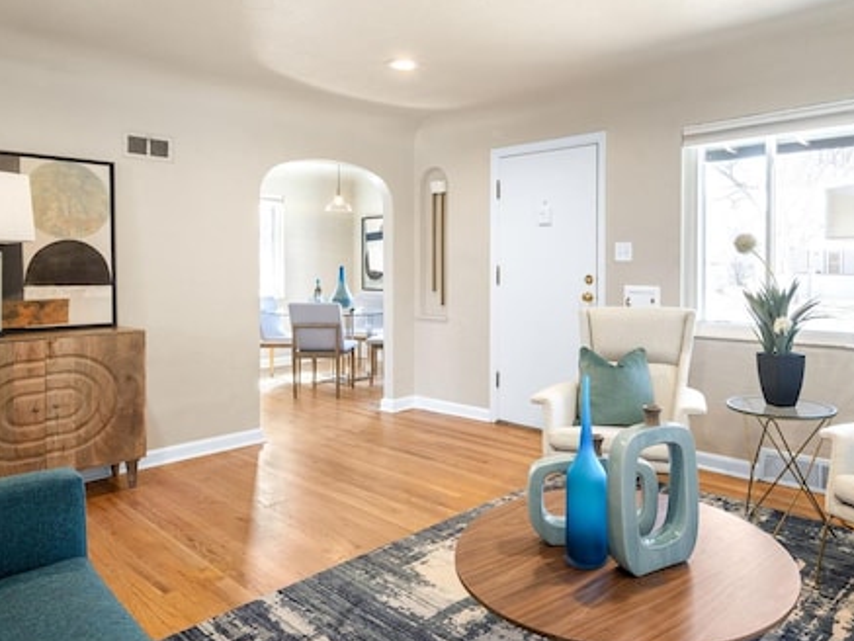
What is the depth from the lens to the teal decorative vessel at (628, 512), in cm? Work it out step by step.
Edge pixels: (644, 424), (648, 575)
Physical span parallel to the image plane ≈ 36.7 cm
Span in pixels = sqrt((648 - 644)^2 + (575 - 424)^2) = 151 px
Focal length ≈ 640 px
Distance from the camera = focal length * physical span / span in pixels = 640 * 36.7 / 151 = 155.5 cm
